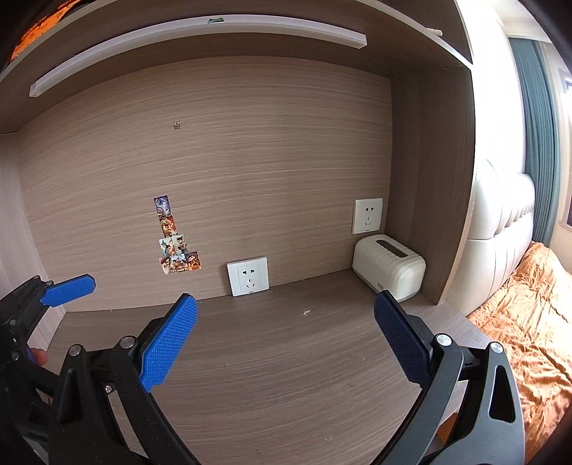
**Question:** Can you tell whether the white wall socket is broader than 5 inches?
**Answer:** no

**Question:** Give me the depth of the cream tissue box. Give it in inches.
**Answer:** about 16.0 inches

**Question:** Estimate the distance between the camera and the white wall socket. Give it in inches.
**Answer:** about 18.0 inches

